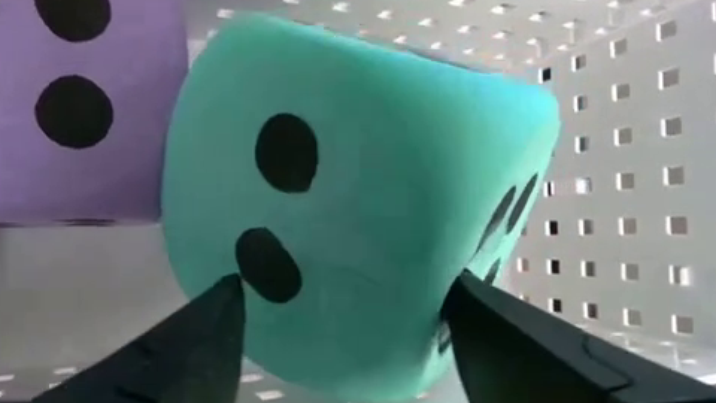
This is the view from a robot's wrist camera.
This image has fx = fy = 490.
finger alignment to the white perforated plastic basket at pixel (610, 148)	right: 125 mm and up: 10 mm
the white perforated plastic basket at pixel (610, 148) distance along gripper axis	122 mm
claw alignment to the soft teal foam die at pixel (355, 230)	left: 2 mm and up: 21 mm
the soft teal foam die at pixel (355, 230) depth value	93 mm
